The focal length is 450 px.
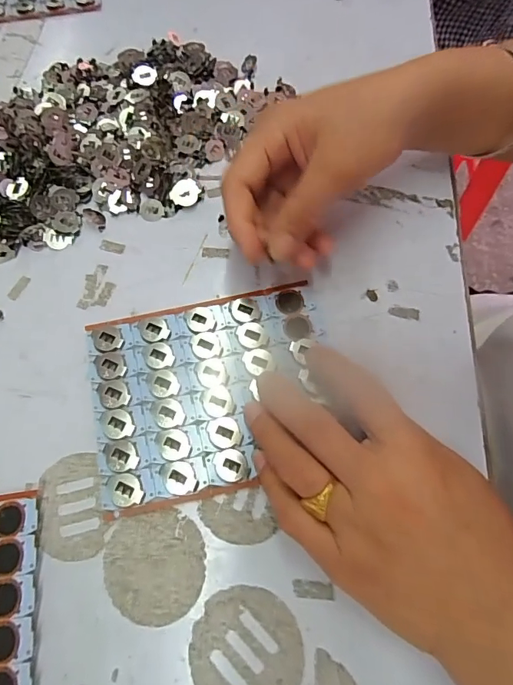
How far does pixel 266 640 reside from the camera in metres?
0.237

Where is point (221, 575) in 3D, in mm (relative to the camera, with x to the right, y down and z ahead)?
(-21, 118, 246)

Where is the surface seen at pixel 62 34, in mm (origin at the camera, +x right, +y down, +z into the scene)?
(-187, -298, 384)

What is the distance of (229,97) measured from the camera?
0.352 meters

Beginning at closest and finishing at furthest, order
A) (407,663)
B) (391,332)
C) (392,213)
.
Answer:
(407,663) → (391,332) → (392,213)

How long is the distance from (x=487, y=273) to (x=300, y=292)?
41.34 inches

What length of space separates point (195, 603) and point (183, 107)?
1.131 feet

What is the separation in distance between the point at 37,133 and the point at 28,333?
0.537 feet

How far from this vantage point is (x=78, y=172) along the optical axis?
1.032 ft

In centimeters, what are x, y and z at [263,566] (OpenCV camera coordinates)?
(0.1, 11.4, 24.9)

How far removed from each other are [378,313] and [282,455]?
0.121 m

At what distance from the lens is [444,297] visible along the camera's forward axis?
304 mm

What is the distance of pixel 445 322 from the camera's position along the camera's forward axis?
0.298m

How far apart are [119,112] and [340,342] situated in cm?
24.9

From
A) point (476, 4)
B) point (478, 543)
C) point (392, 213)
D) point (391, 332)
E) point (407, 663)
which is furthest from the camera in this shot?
point (476, 4)

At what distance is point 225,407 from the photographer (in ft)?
0.880

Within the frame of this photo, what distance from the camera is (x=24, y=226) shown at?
303 mm

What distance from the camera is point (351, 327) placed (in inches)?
11.61

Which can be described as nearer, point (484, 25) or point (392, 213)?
point (392, 213)

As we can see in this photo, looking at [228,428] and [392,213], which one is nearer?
[228,428]

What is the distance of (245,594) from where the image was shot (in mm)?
244

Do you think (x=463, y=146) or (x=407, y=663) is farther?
(x=463, y=146)

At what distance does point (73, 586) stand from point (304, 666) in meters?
0.122
